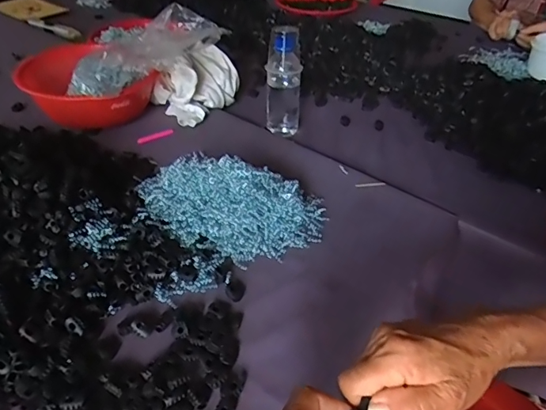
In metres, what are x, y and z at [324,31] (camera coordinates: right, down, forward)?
(0.127, -0.432, 1.120)

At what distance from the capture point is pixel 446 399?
280 mm

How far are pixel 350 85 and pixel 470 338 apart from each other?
789 millimetres

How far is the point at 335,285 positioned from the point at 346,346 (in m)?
0.086

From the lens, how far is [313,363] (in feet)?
1.460

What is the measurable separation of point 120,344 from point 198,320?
0.081 m

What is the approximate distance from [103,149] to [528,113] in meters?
0.819

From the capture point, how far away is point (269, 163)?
77.1 cm

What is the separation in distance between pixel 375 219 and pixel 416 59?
2.368 feet

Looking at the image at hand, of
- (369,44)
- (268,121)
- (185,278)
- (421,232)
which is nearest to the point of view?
(185,278)

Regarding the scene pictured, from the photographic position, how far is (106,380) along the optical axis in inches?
16.59

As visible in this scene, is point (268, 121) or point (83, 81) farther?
point (268, 121)

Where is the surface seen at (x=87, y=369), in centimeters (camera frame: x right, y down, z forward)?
(-17.5, 15.5, 42.6)

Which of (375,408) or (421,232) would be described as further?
(421,232)

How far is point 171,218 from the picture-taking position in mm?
574

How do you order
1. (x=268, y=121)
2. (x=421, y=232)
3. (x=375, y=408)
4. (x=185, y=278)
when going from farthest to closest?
(x=268, y=121)
(x=421, y=232)
(x=185, y=278)
(x=375, y=408)

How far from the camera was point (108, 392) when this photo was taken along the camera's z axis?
410 millimetres

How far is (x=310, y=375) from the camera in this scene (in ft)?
1.433

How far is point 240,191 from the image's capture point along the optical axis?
0.582 metres

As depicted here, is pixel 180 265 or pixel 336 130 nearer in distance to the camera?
pixel 180 265

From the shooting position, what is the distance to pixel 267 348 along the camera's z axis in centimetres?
45.9

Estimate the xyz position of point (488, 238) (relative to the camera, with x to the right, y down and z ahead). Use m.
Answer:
(0.305, 0.048, 0.637)

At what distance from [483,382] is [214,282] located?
312 millimetres
